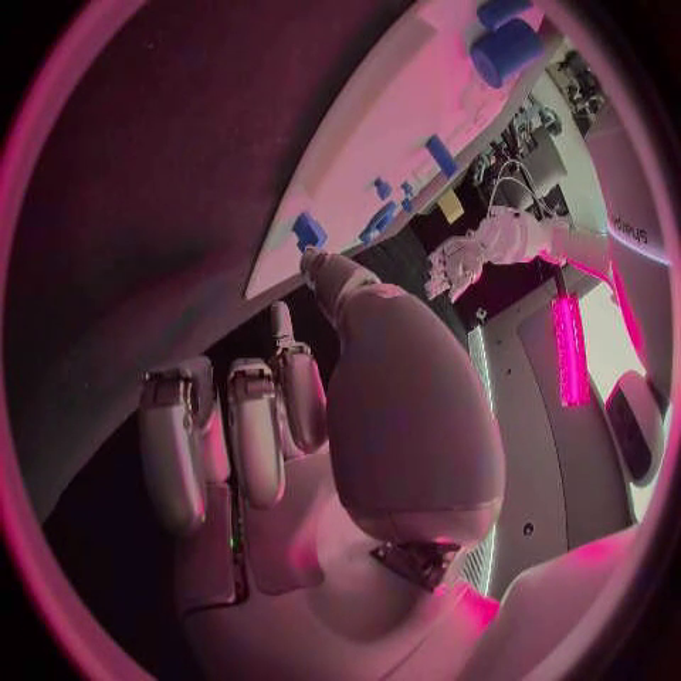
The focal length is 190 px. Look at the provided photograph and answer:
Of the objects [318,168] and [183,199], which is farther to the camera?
[318,168]

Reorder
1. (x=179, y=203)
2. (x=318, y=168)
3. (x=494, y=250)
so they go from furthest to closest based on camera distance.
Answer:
(x=494, y=250) > (x=318, y=168) > (x=179, y=203)

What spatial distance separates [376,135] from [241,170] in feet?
0.271

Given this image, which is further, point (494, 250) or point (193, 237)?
point (494, 250)

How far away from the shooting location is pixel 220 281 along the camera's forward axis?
138mm

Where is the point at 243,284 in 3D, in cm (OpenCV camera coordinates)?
(-8.9, -4.4, 17.0)

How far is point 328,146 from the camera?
0.088 metres

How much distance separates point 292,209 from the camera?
127 millimetres

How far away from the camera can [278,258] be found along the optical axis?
17.7 cm

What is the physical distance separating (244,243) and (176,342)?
102mm

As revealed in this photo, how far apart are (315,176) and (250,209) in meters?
0.044

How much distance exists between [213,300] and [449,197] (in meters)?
2.344

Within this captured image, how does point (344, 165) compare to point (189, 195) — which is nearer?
point (189, 195)

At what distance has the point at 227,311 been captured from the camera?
18.6 centimetres

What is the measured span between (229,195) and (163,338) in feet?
0.372

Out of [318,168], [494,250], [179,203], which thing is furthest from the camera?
[494,250]

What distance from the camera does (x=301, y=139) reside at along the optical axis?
0.280 ft

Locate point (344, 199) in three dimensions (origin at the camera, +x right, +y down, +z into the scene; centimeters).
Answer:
(0.7, -9.6, 14.6)

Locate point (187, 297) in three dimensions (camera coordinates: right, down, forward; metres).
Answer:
(-0.109, -0.026, 0.116)

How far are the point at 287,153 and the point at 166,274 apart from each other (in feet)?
0.295

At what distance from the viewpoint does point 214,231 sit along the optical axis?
0.310 feet

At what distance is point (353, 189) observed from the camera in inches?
5.58

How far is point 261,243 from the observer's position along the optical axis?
142mm
